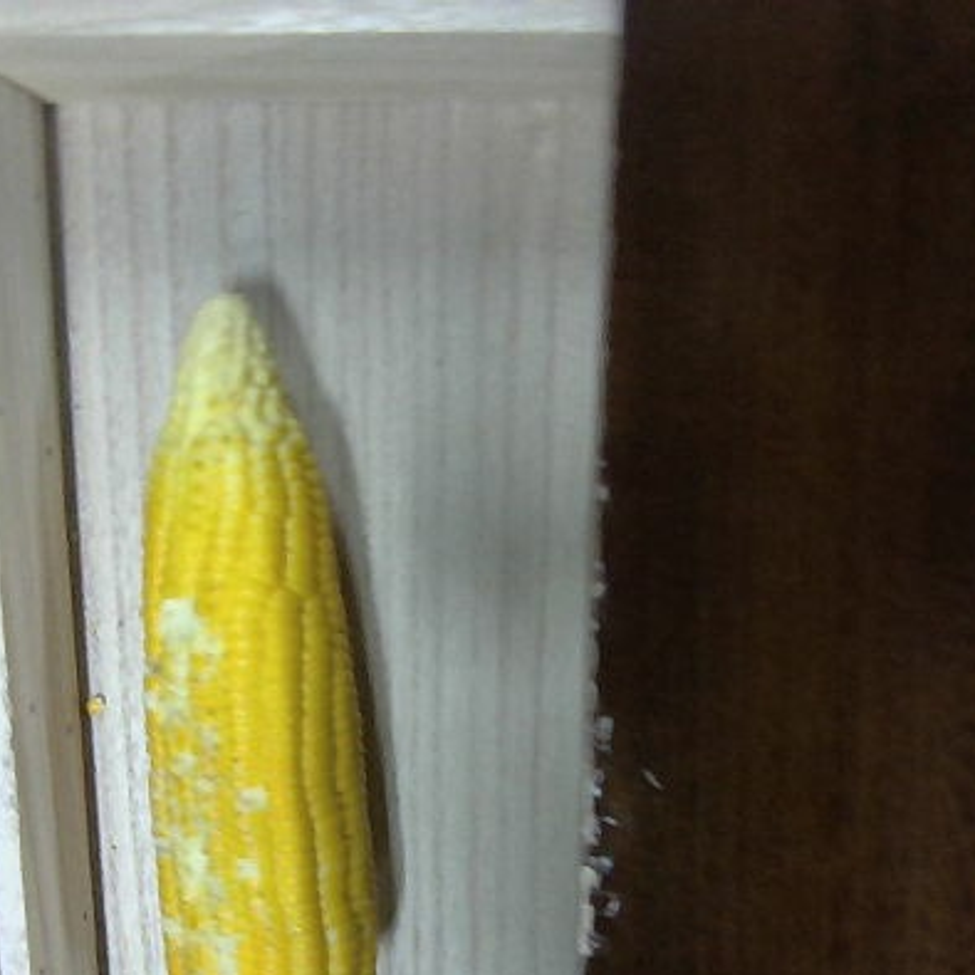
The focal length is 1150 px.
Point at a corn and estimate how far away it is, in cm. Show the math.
Position in the image: (251, 694)
Endpoints: (146, 690), (353, 671)
Span in the image = sqrt((353 - 146)^2 + (690 - 671)^2) = 208 px
True span: about 4.7 cm
Depth = focal length * true span / span in the image = 1150 * 4.7 / 208 = 26.0 cm
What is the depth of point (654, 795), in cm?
21.7
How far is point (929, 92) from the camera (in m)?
0.202
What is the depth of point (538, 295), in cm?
28.6
